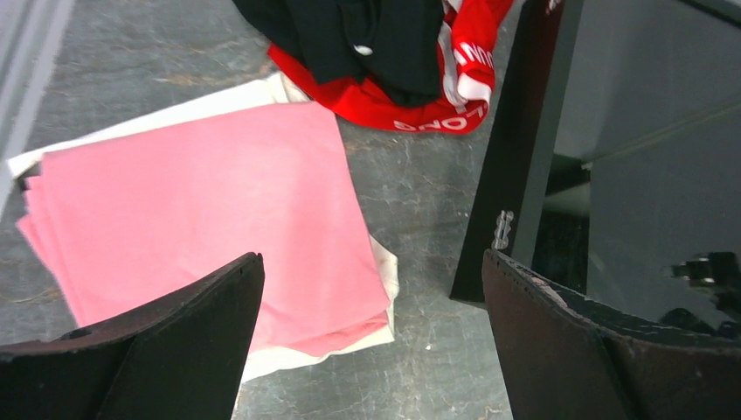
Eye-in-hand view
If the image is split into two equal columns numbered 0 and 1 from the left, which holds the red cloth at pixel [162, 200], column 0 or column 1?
column 0
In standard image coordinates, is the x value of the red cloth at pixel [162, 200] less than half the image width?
yes
